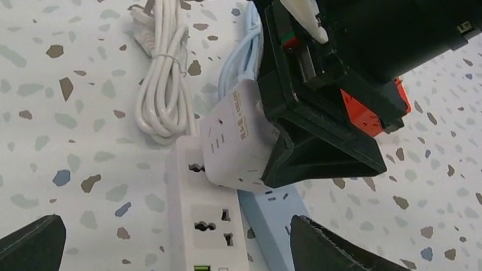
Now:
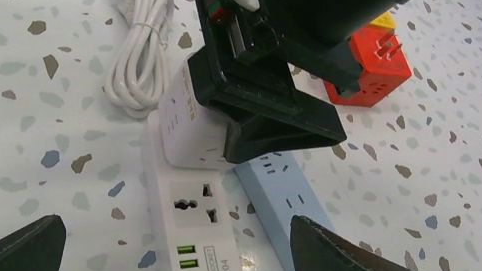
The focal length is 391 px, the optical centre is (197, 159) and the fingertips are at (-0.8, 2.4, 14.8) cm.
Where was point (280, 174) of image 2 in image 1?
[280, 201]
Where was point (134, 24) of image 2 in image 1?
[157, 54]
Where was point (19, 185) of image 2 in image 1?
[31, 202]
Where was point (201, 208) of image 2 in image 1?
[219, 231]
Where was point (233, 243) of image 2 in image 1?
[246, 267]
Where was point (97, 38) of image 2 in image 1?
[111, 63]
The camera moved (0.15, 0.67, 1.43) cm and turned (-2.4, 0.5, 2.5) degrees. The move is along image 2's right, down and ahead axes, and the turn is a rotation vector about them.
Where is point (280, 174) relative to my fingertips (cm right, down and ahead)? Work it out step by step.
In image 1: (280, 201)
Lens distortion: small
Without the rotation = (280, 201) rotated by (2.4, -0.5, -2.5) degrees = (278, 181)
Disparity in y = 181 - 174 = 7 px, too small to triangulate
Depth ≈ 31.6 cm
Right of the camera = (x - centre x) × depth / focal length = (280 - 197) × 31.6 / 391 = 6.7 cm
Down from the camera = (y - centre y) × depth / focal length = (174 - 159) × 31.6 / 391 = 1.2 cm
Offset = (right, down, depth) - fingertips = (6.7, 1.2, 31.6) - (-0.8, 2.4, 14.8) = (7.5, -1.2, 16.8) cm
Would the fingertips close on that exact spot? no
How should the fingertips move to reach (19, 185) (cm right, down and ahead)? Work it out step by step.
In image 1: (31, 202)
Lens distortion: small, but there's too little parallax to triangulate reliably
Depth ≈ 27.5 cm
Right of the camera = (x - centre x) × depth / focal length = (19 - 197) × 27.5 / 391 = -12.5 cm
Down from the camera = (y - centre y) × depth / focal length = (185 - 159) × 27.5 / 391 = 1.8 cm
Offset = (right, down, depth) - fingertips = (-12.5, 1.8, 27.5) - (-0.8, 2.4, 14.8) = (-11.7, -0.6, 12.7) cm
Would the fingertips close on that exact spot? no
